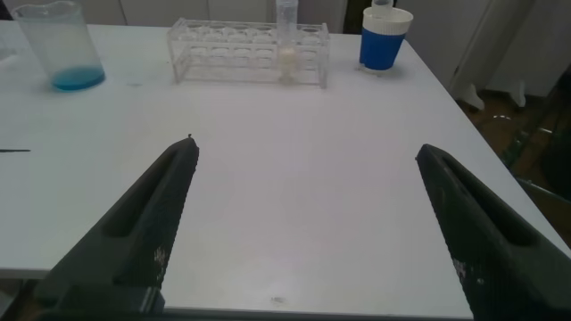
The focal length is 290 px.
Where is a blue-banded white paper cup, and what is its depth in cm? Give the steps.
Position in the image: (385, 29)
Edge pixels: (362, 38), (401, 41)
Size in pixels = sqrt((401 - 362)^2 + (41 - 38)^2) = 39 px
Real size ≈ 6.1 cm
Depth = focal length * real size / size in pixels = 290 * 6.1 / 39 = 45.4 cm
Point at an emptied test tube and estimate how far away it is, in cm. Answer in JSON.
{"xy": [286, 66], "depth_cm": 44.6}
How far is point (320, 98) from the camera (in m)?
0.432
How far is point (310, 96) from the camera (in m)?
0.435
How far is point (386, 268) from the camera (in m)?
0.237
